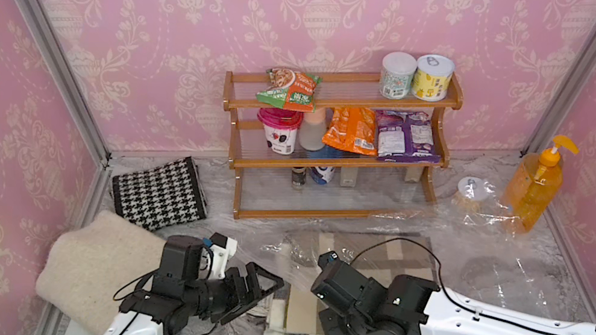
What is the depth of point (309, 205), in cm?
113.9
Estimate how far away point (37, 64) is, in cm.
97.2
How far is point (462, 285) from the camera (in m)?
0.98
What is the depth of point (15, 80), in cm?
90.0
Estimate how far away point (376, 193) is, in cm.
114.9
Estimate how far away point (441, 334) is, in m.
0.52
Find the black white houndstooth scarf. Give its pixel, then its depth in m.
(167, 195), 1.086 m
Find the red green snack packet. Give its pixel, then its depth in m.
(289, 88), 0.885 m
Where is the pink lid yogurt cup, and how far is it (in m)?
(281, 126), 0.966 m
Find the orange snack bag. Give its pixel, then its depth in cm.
(351, 129), 102.2 cm
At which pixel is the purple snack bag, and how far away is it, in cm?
(405, 135), 101.5 cm
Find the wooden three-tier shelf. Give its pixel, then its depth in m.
(279, 120), 0.952 m
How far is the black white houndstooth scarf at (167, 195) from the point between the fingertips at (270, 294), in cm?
41.8
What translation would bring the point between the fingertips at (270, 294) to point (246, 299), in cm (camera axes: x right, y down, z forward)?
-3.4, -1.2, -9.4
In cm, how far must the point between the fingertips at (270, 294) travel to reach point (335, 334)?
15.8
